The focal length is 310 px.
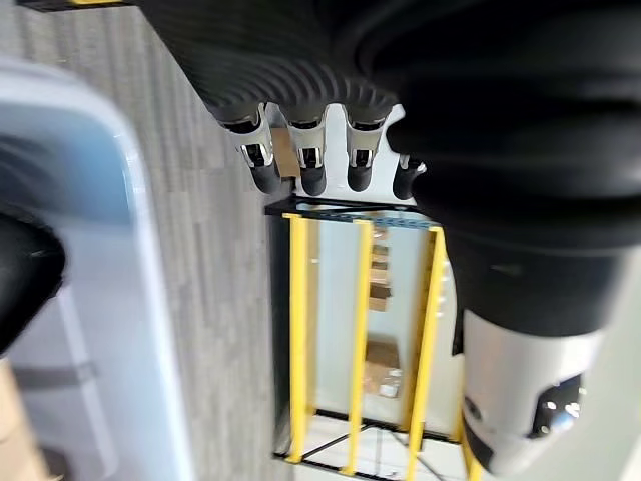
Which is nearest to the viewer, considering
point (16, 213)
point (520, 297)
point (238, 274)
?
point (520, 297)

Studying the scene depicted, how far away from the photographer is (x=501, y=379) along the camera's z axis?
0.075m

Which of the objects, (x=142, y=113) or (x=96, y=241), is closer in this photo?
(x=96, y=241)

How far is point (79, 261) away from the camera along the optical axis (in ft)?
0.765

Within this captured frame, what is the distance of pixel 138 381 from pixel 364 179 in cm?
24.6

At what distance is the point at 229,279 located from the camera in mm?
1082

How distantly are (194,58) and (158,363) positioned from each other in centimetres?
24.3

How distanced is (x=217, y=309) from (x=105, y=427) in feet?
2.517

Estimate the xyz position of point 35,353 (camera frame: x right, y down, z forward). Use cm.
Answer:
(-25.6, 8.3, 27.4)

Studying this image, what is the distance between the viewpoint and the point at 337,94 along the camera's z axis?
8.6 centimetres

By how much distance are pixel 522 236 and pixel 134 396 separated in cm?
31.7

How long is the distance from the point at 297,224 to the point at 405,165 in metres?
1.126

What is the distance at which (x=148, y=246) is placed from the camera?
0.751ft

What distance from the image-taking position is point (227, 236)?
1048mm

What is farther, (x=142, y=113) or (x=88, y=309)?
(x=142, y=113)

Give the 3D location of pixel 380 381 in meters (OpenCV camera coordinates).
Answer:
(0.254, 0.592, 1.514)

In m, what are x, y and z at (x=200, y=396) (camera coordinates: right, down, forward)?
(-0.408, 0.444, 1.014)

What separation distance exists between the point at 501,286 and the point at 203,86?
92 mm

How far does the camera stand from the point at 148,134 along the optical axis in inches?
28.48

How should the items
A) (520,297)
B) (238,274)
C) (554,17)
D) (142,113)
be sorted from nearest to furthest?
(554,17) → (520,297) → (142,113) → (238,274)

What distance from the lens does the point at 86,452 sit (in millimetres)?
305

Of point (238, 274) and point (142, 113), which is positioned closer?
point (142, 113)

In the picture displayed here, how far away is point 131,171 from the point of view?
0.212 metres
